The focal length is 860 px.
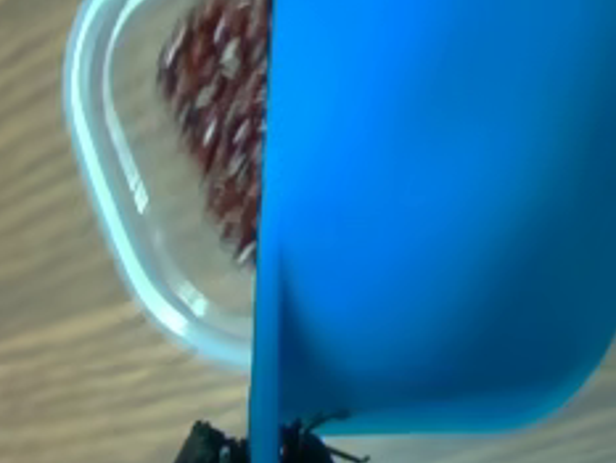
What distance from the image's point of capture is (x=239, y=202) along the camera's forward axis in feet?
0.841

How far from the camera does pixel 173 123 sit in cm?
25.5

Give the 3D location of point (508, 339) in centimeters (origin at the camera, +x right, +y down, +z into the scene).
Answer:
(2.3, 1.2, 9.9)

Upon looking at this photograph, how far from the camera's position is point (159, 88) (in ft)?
0.819

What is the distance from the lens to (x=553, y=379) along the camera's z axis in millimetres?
103

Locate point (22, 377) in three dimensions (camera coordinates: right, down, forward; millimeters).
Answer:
(-106, 54, 320)

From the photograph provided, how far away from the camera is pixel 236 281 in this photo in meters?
0.256

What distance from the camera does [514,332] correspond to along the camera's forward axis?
3.90 inches

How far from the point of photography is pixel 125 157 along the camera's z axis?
0.223m

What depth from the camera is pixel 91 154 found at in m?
0.217

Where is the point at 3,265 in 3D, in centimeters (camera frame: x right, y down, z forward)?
(-11.2, 1.2, 31.3)

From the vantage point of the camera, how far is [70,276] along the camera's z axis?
0.308 meters
